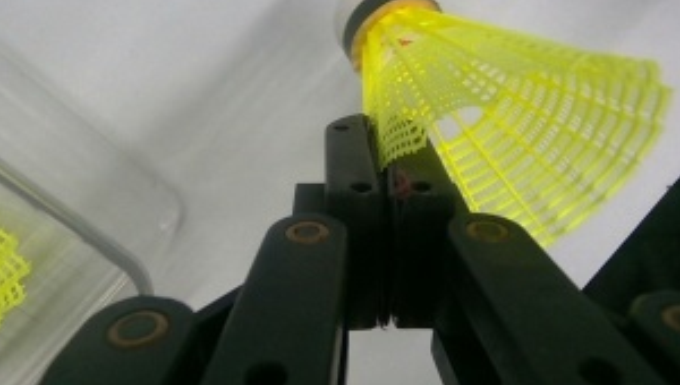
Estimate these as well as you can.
Q1. Depth-wise, which is further back, the box wall at (10, 157) or point (502, 286)?
A1. the box wall at (10, 157)

Q2. point (155, 182) further than 33 centimeters from cam
Write 1 for yes and 0 for no.
A2. 0

Q3. What is the distance between the camera and point (409, 170)?
A3. 9.5 centimeters

Q4. Under 11 centimeters from the camera, point (73, 139)? Write 1 for yes and 0 for no.
A4. 0

Q5. Estimate depth: point (107, 191).
A5. 15.9 centimeters

Q6. Which is closest to the camera between point (604, 259) and point (166, 155)?
A6. point (166, 155)

